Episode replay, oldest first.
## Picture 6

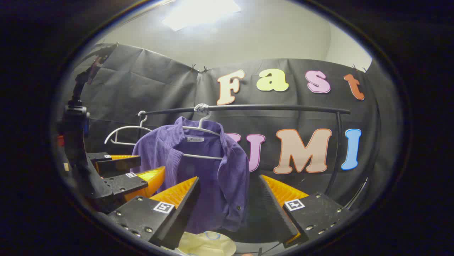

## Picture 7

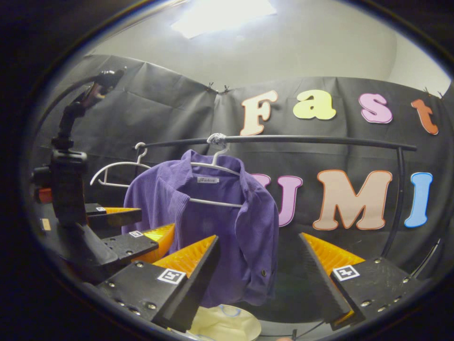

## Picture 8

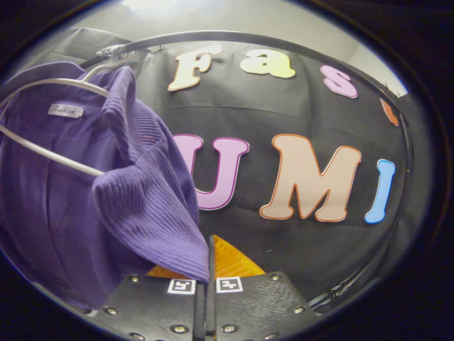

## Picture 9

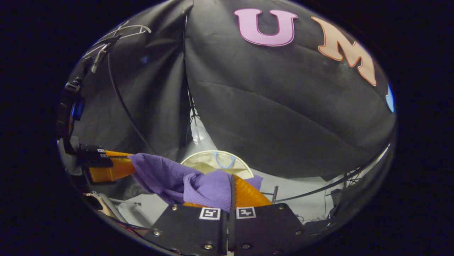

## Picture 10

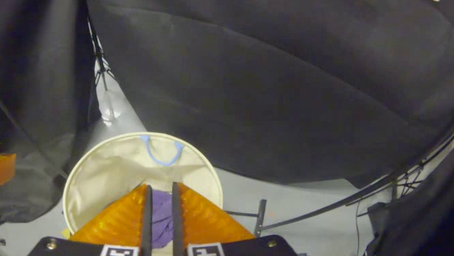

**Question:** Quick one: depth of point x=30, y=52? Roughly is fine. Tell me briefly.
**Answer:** I'd estimate 34 centimeters.

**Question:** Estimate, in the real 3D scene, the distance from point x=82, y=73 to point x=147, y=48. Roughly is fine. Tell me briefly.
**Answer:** It comes to 24 centimeters.

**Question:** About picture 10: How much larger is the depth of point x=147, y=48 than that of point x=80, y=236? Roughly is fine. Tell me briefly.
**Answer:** Point x=147, y=48 is 45 centimeters farther back.

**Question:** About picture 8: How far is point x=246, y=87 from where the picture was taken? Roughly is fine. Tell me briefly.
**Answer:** It's 51 centimeters away.

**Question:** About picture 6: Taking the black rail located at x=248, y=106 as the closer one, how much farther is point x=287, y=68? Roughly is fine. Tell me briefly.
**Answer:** That's about 36 centimeters.

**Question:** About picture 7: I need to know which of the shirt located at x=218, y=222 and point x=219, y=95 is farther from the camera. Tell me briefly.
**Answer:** Farther: point x=219, y=95

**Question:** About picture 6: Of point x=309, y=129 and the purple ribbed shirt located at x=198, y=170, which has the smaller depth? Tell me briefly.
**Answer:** The purple ribbed shirt located at x=198, y=170 is closer.

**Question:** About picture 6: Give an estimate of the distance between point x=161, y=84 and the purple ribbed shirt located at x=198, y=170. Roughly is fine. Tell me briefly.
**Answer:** Best guess: 88 centimeters.

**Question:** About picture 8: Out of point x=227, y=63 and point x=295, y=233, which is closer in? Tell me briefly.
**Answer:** Point x=295, y=233 sits closer.

